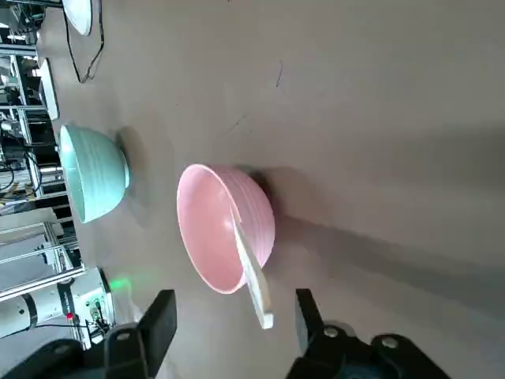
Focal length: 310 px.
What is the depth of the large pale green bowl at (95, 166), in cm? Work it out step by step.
Physical span ≈ 16.7 cm
Opposite edges: (81, 127), (109, 211)
Span in the image = √((109 − 81)² + (211 − 127)²) = 89 px
Distance from the camera = focal length × physical span ÷ span in the image = 310 × 16.7 ÷ 89 = 58.2 cm
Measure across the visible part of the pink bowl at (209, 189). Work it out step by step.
Physical span ≈ 11.2 cm
Opposite edges: (225, 166), (225, 293)
Span in the image = 293 − 166 = 127 px
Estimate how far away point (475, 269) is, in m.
0.163
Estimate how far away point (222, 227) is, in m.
0.331
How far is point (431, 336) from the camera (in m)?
0.190
